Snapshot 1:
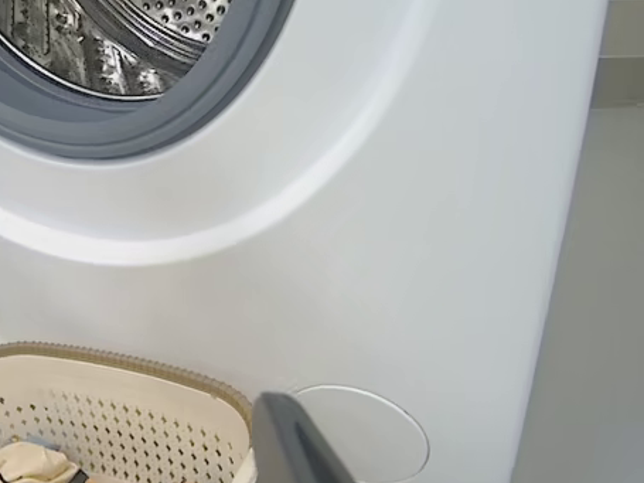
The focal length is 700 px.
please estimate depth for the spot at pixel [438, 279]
442 millimetres
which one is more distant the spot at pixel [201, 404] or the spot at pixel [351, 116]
the spot at pixel [201, 404]
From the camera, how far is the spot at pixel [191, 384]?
524 millimetres
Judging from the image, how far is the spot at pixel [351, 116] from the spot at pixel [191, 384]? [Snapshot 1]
234 millimetres
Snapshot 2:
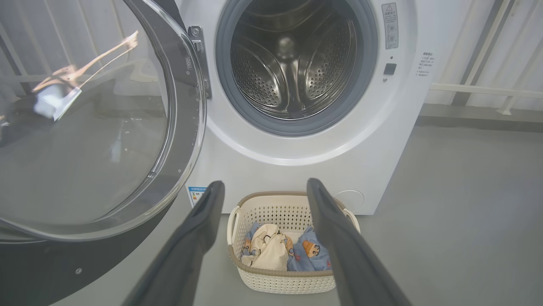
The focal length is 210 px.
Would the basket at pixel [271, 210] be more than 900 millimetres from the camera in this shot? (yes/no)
no
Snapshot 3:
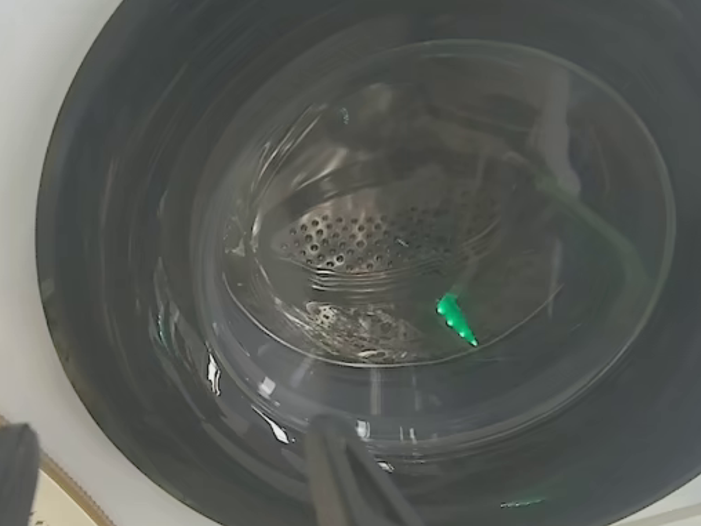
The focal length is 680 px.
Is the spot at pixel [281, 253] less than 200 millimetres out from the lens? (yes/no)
no
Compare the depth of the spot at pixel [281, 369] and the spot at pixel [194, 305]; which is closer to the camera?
the spot at pixel [194, 305]
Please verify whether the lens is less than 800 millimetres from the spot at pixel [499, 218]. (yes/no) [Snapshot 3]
yes
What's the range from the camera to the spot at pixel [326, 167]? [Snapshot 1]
422 millimetres
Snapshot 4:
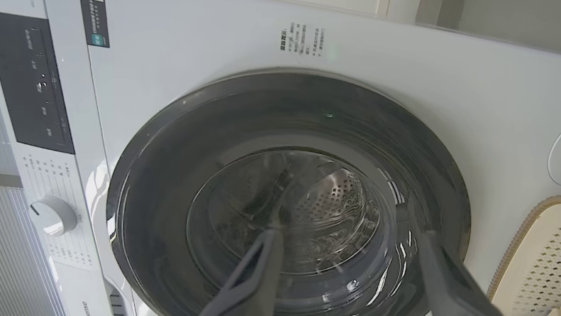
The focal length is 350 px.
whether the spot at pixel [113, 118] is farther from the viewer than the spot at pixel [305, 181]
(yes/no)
no
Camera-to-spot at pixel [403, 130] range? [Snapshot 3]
465 millimetres
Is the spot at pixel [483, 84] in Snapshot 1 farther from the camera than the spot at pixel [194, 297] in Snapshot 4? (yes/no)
no
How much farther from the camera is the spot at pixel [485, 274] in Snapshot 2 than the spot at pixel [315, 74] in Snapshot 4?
149 millimetres
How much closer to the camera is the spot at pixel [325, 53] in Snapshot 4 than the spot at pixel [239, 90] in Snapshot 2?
78 millimetres
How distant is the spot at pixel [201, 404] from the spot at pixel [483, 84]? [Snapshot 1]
292 millimetres
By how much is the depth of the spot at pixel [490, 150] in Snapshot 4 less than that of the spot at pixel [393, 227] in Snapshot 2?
225 millimetres
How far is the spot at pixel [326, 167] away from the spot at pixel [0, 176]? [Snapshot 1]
258 millimetres
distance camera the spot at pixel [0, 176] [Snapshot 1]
509 millimetres
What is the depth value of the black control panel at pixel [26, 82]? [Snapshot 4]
429 millimetres
